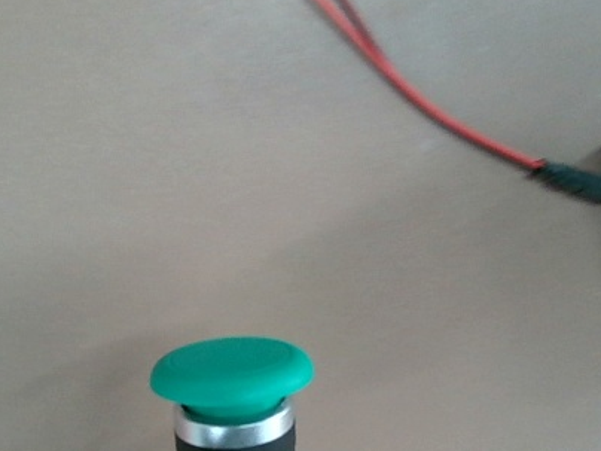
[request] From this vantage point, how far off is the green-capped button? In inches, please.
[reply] It's about 5.2 inches away.
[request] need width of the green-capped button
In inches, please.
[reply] I'd estimate 1.5 inches.
